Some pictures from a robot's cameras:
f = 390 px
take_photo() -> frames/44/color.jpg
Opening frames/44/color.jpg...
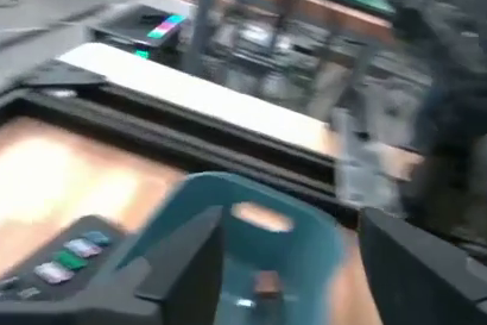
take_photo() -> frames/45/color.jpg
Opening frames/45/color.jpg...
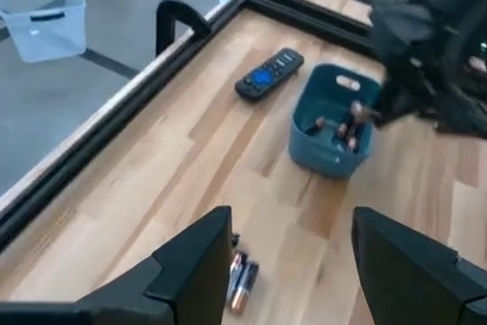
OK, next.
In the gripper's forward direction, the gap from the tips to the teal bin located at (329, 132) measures 413 millimetres.
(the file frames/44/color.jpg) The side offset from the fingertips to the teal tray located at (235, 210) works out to 27 millimetres left.
